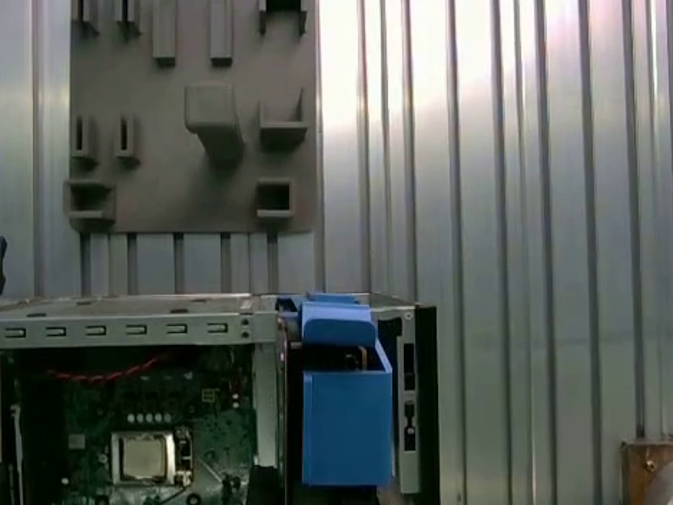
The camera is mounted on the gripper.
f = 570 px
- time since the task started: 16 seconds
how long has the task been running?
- 16 seconds
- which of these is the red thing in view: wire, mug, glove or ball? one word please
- wire
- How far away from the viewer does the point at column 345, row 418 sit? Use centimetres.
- 11.8 centimetres from the camera.
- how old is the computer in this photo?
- i can't tell its age from the photo.
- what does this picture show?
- an open computer case with a green circuit board and a blue part sits in front of a ridged metal wall, with a grey panel of molded holders above it.
